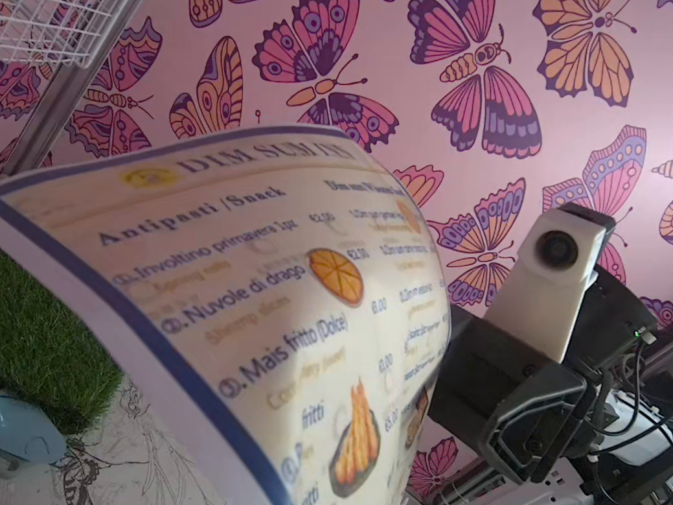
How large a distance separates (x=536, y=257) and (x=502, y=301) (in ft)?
0.117

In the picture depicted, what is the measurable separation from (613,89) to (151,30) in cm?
69.3

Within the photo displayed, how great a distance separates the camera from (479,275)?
0.797m

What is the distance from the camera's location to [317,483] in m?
0.089

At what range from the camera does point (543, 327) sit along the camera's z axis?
0.275 meters

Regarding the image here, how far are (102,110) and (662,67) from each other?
0.849m

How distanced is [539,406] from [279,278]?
19.2 centimetres

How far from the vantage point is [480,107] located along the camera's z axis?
0.713 m

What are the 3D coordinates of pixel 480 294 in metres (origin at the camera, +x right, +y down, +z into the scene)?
(0.255, 0.075, 0.807)

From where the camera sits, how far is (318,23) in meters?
0.666

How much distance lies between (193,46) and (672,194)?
0.787 meters

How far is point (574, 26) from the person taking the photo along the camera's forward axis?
689 mm

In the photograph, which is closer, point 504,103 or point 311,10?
point 311,10

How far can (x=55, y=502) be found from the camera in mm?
376

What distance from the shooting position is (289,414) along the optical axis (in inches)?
3.44

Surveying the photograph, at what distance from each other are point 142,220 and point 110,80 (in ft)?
2.300

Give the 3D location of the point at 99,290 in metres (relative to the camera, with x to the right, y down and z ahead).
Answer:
(-0.045, 0.007, 0.079)

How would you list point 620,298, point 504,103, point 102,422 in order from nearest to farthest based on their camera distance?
point 620,298, point 102,422, point 504,103

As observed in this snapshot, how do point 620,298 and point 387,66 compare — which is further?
point 387,66

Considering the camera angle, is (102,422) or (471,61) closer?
(102,422)

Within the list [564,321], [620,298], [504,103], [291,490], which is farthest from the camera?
[504,103]

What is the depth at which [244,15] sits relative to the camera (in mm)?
658

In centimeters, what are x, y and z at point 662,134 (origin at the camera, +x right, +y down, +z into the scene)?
(49.9, -16.4, 73.9)
